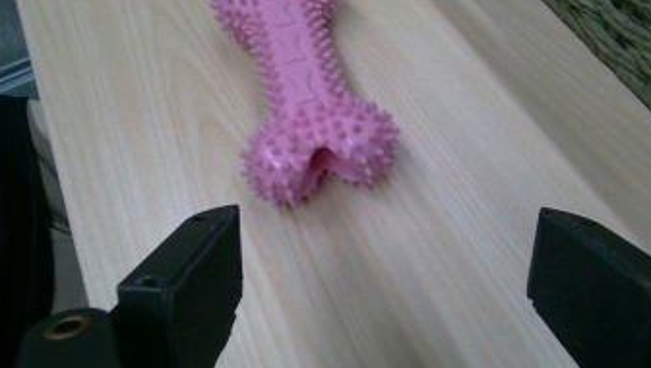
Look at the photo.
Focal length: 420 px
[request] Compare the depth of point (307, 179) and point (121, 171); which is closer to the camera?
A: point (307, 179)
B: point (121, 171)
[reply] A
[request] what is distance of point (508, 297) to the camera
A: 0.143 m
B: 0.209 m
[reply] A
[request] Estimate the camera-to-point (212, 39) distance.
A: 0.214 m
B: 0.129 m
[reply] A
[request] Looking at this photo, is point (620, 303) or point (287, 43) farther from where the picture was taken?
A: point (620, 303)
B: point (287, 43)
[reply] B
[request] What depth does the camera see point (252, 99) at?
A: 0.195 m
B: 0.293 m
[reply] A
